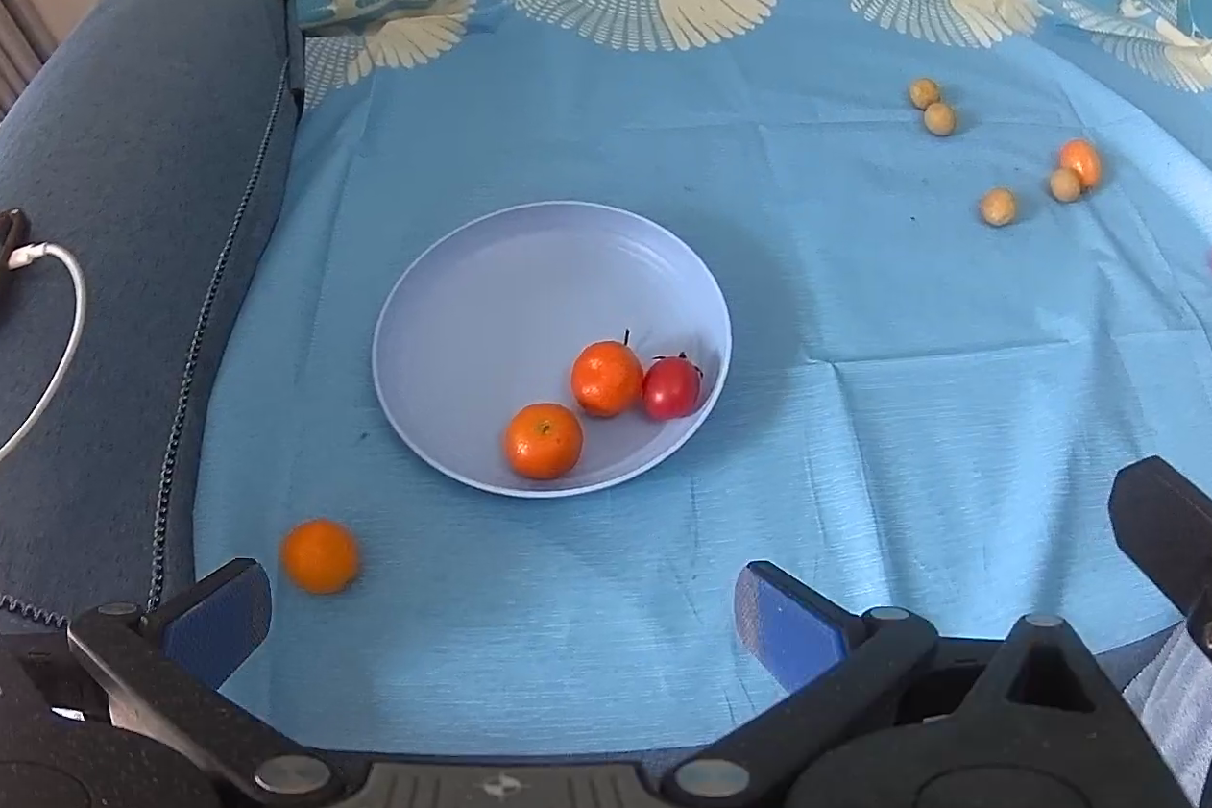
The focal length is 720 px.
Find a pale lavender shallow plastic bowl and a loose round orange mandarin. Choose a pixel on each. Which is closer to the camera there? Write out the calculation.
Pale lavender shallow plastic bowl: pixel (490, 291), depth ≈ 42.5 cm
Loose round orange mandarin: pixel (320, 556), depth ≈ 33.2 cm
Depths: 33.2 < 42.5
Answer: loose round orange mandarin
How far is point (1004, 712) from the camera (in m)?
0.061
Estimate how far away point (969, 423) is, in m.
0.336
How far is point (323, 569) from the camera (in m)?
0.331
